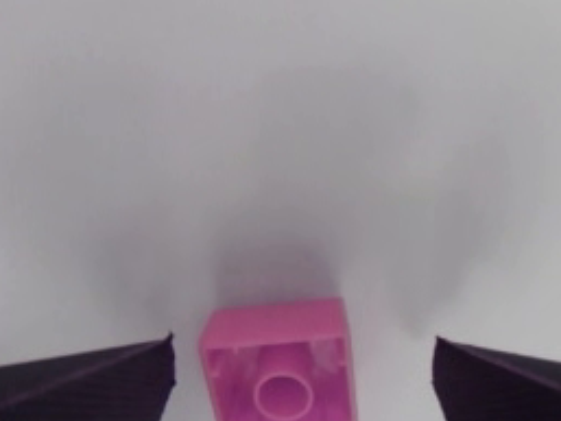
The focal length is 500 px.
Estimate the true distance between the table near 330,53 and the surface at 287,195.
3.5 cm.
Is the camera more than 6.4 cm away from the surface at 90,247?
Yep.
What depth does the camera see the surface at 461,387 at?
8.9 cm.
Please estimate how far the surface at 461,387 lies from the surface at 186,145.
8.1 cm.
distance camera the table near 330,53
10.9 cm.
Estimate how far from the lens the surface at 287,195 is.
11.6 cm.
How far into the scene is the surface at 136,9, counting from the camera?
10.9 cm.
